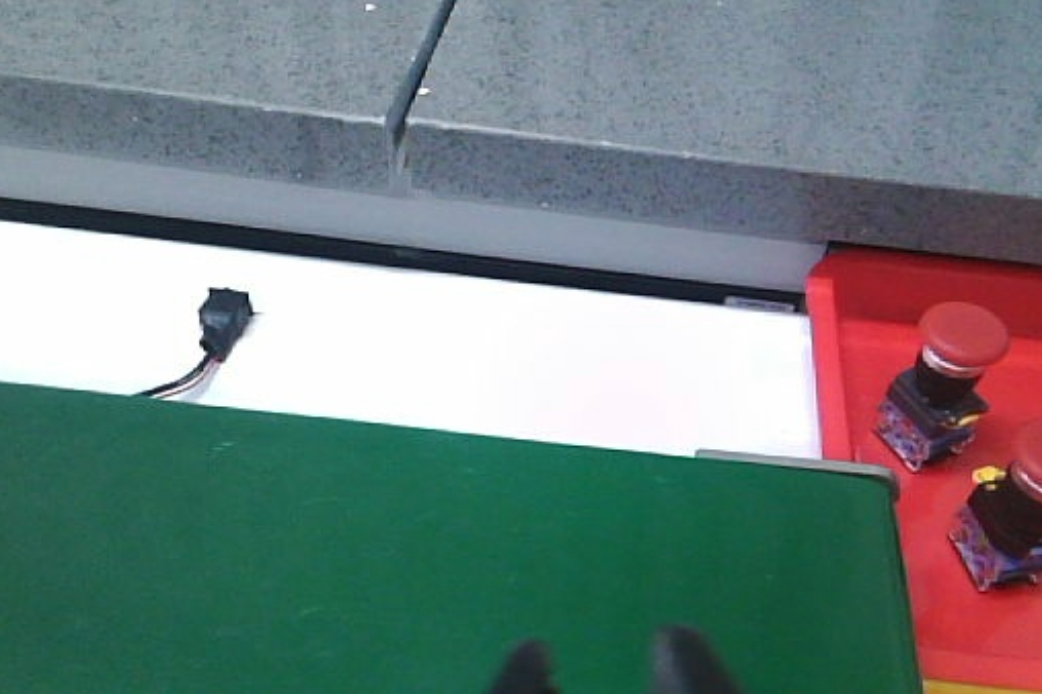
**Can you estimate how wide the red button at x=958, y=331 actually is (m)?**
0.036

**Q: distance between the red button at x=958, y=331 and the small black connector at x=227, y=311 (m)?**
0.350

